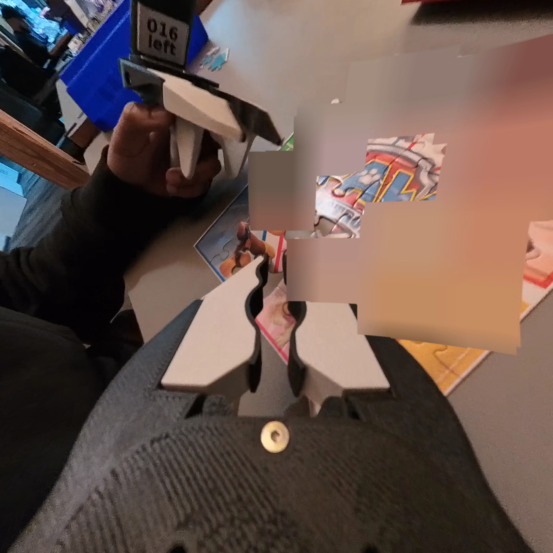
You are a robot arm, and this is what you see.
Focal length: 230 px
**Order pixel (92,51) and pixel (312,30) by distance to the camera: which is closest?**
pixel (312,30)

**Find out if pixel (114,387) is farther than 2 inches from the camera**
Yes

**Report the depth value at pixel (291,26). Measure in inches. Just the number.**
13.1

